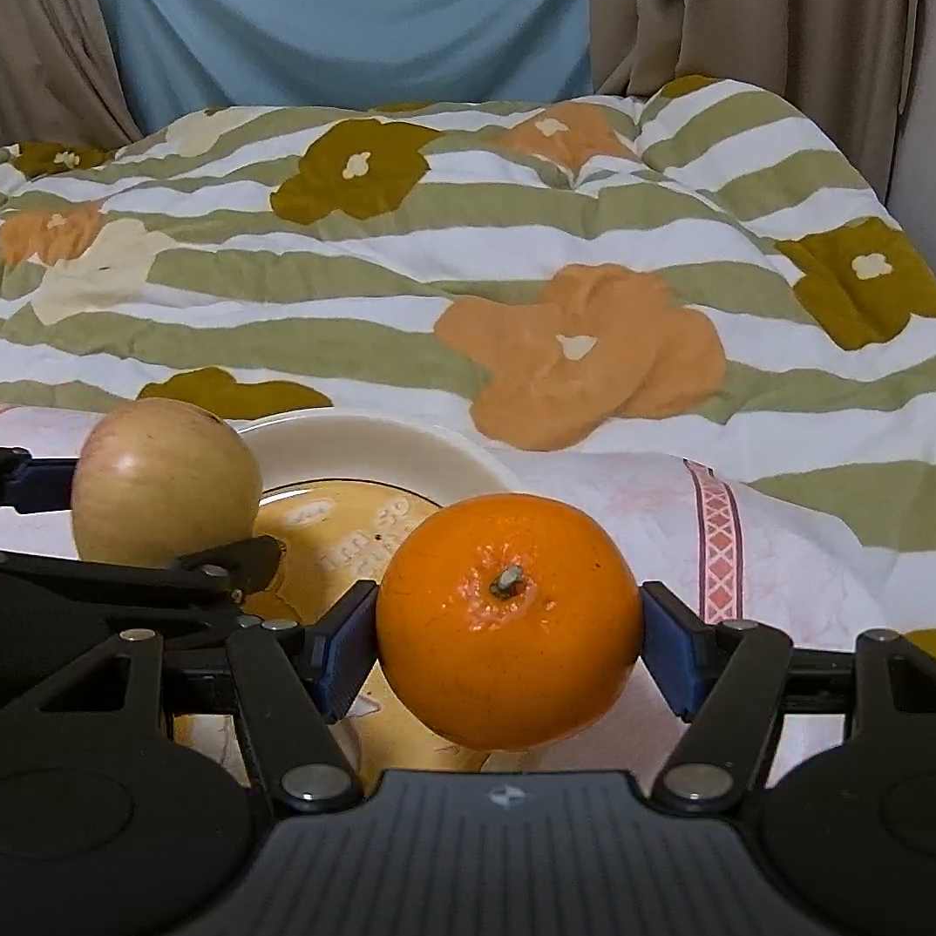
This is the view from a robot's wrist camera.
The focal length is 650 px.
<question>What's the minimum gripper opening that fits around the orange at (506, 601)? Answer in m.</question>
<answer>Something like 0.052 meters.</answer>
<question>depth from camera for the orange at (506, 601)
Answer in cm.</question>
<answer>Approximately 11.6 centimeters.</answer>
